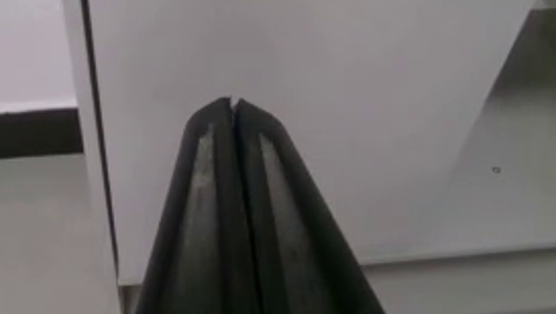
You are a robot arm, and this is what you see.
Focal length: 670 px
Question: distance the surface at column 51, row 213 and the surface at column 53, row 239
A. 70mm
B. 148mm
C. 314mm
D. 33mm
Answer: D

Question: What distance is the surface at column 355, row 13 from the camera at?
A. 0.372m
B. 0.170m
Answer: A

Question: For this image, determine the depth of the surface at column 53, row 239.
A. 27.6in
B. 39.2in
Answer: A

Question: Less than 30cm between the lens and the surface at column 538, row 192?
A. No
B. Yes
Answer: A

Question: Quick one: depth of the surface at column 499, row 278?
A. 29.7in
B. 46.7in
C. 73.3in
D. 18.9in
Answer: A

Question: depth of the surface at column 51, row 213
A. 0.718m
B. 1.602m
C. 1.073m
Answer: A

